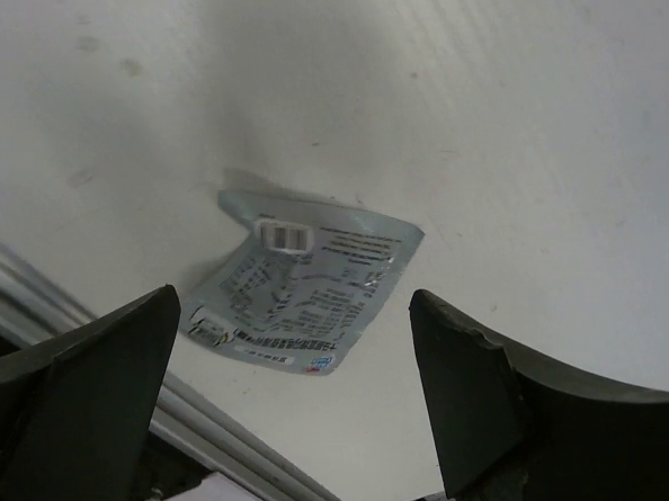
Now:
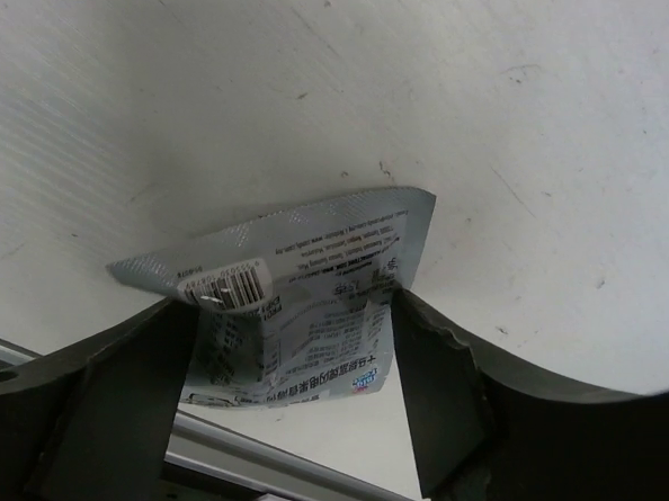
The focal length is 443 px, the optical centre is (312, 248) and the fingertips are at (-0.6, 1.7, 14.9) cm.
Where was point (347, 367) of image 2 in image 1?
[315, 344]
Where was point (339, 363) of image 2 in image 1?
[313, 336]
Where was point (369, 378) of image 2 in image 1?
[324, 364]
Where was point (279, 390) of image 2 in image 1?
[268, 336]
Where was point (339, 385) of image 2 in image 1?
[302, 358]
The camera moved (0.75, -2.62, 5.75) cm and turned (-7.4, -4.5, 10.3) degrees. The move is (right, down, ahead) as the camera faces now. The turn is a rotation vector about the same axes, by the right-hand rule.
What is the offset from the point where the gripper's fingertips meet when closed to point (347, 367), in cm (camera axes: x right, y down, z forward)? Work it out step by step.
Match in image 1: (315, 344)
Lens distortion: small
Corrected for the turn = (315, 344) rotated by (7.4, 4.5, -10.3) degrees = (361, 281)
Parallax in y = 281 - 367 = -86 px
Pixels from centre = 281 - 248 = 33 px
Depth = (focal length * move down - pixels from centre * move ahead) / parallax = (443 * (-2.62) - 33 * 5.75) / (-86) = (-1160.66 - 189.75) / (-86) = -1350.41 / (-86) = 15.7 cm
Right of the camera = (x - centre x) * depth / focal length = (347 - 312) * 15.7 / 443 = 1.2 cm
Down from the camera = (y - centre y) * depth / focal length = (367 - 248) * 15.7 / 443 = 4.2 cm
From the fingertips = (right, down, depth) - fingertips = (1.2, 4.2, 15.7) - (-0.6, 1.7, 14.9) = (1.8, 2.5, 0.8) cm
Between the fingers? no
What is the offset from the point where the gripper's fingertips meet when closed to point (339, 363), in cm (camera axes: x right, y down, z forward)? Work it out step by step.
Match in image 1: (313, 336)
Lens distortion: small
Corrected for the turn = (313, 336) rotated by (7.4, 4.5, -10.3) degrees = (358, 274)
Parallax in y = 274 - 363 = -89 px
Pixels from centre = 274 - 248 = 26 px
Depth = (focal length * move down - pixels from centre * move ahead) / parallax = (443 * (-2.62) - 26 * 5.75) / (-89) = (-1160.66 - 149.5) / (-89) = -1310.16 / (-89) = 14.7 cm
Right of the camera = (x - centre x) * depth / focal length = (339 - 312) * 14.7 / 443 = 0.9 cm
Down from the camera = (y - centre y) * depth / focal length = (363 - 248) * 14.7 / 443 = 3.8 cm
From the fingertips = (right, down, depth) - fingertips = (0.9, 3.8, 14.7) - (-0.6, 1.7, 14.9) = (1.5, 2.1, -0.2) cm
Between the fingers? maybe
